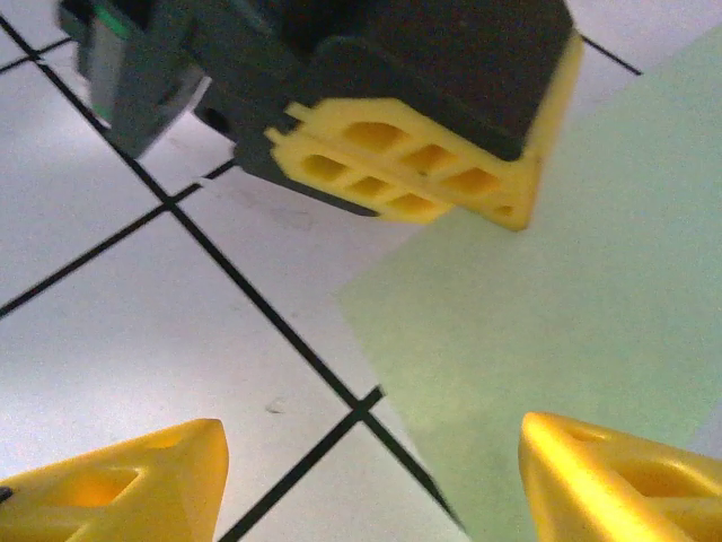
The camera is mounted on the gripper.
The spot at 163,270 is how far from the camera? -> Roughly 0.150 m.
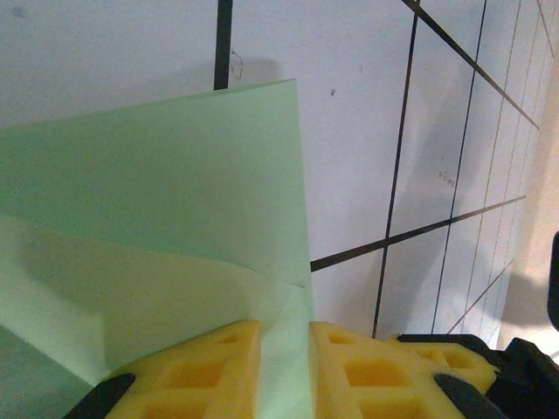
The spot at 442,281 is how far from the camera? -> Roughly 0.245 m.
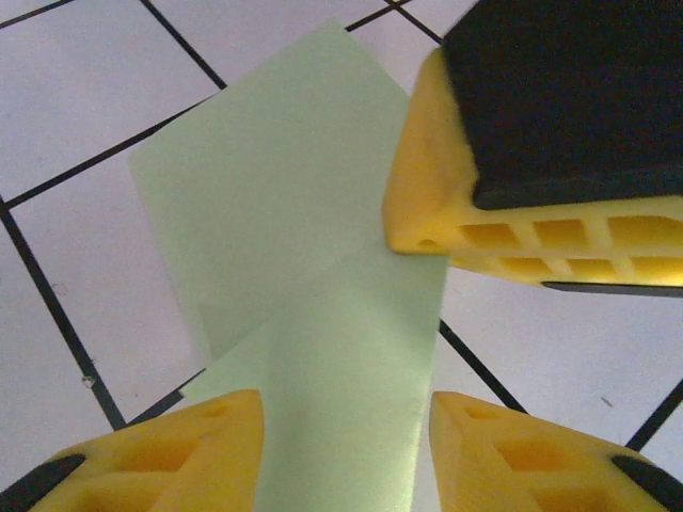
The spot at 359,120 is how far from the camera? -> Roughly 0.182 m.
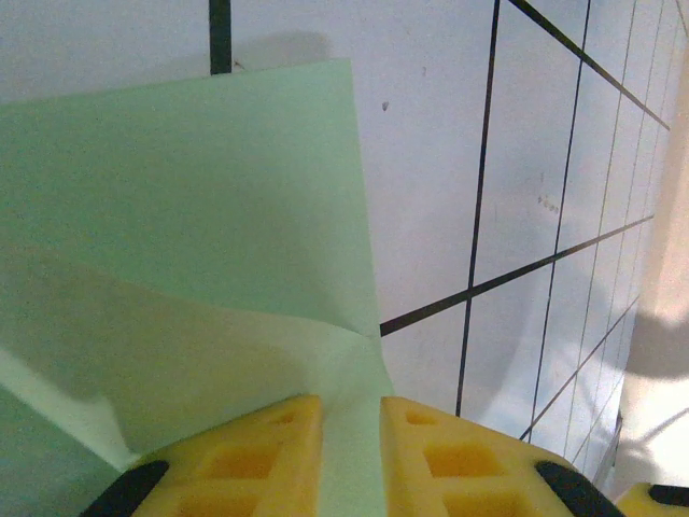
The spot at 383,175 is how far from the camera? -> Roughly 0.104 m.
